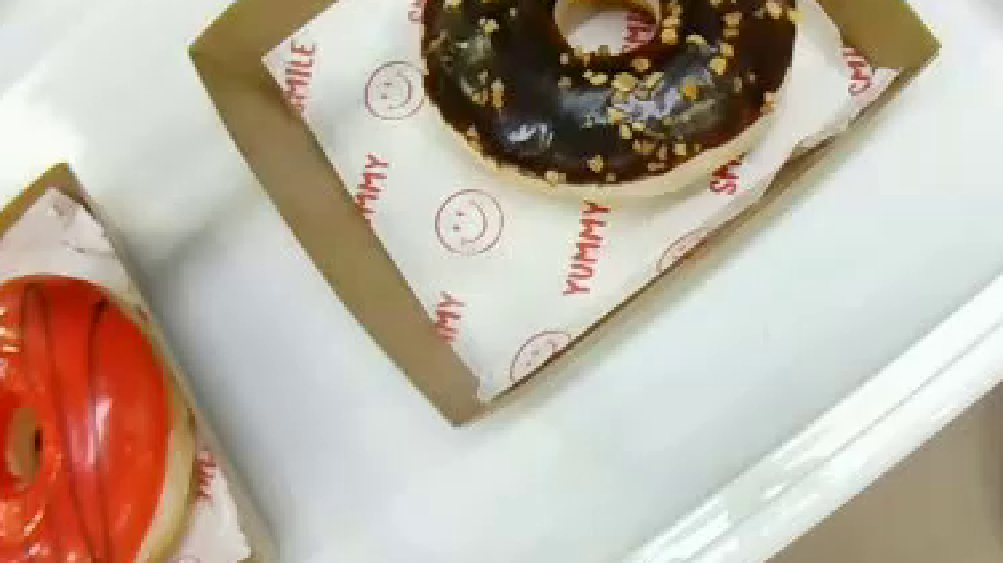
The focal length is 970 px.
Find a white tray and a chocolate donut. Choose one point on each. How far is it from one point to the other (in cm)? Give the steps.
White tray: pixel (996, 201), depth: about 22.5 cm
Chocolate donut: pixel (638, 121), depth: about 21.1 cm
Offset across the image: about 9.5 cm
Depth offset = 22.5 - 21.1 = 1.4 cm
Distance = sqrt(offset across the image^2 + depth offset^2) = sqrt(9.5^2 + 1.4^2) = 9.6 cm
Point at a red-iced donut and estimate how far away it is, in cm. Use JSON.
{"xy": [52, 414], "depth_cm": 23.0}
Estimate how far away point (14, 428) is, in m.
0.246
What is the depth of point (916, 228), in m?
0.229
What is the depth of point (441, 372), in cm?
23.4
